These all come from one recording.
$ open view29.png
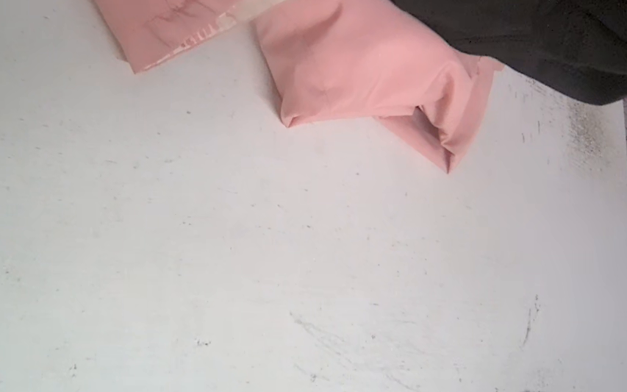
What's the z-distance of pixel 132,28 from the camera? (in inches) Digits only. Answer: 8.2
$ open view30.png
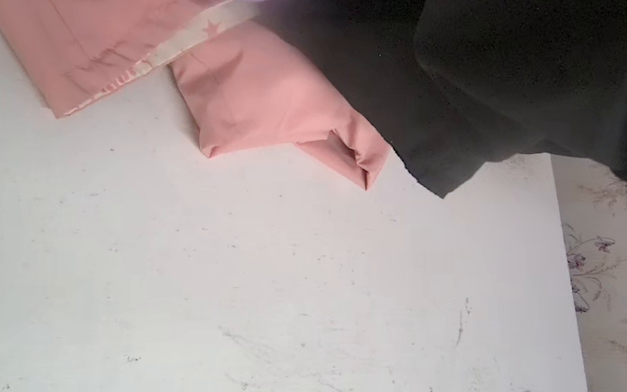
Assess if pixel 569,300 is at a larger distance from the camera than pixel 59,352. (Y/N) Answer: Y
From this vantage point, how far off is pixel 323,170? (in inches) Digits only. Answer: 15.6
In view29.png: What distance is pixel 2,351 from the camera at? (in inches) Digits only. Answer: 7.3
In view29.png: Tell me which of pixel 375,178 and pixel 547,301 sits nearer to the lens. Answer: pixel 375,178
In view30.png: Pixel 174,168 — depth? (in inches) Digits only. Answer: 11.8
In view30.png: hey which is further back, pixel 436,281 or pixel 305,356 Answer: pixel 436,281
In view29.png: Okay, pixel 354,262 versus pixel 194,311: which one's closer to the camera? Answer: pixel 194,311
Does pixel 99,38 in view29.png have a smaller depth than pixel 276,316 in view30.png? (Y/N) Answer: Y
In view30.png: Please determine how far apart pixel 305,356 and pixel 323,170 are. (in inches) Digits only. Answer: 5.1
